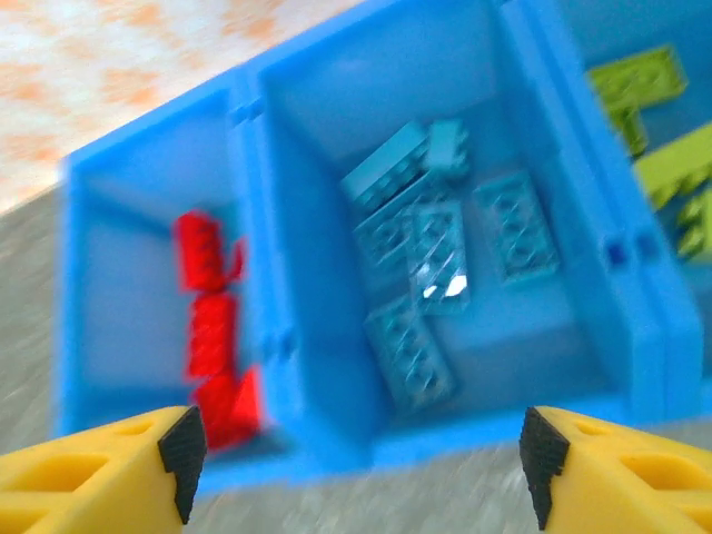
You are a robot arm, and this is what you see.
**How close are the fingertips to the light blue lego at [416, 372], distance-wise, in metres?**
Approx. 0.180 m.

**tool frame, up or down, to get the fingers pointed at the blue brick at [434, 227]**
Down.

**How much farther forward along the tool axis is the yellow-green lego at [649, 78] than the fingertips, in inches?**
Approx. 8.6 in.

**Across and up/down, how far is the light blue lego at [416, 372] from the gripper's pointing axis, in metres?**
Right 0.034 m, down 0.104 m.

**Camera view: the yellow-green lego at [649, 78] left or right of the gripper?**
Right.

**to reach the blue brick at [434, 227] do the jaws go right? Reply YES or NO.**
YES.

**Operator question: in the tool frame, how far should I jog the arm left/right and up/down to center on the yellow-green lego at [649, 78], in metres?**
Right 0.177 m, up 0.059 m.

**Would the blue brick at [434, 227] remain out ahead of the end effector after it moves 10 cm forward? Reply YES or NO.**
YES.

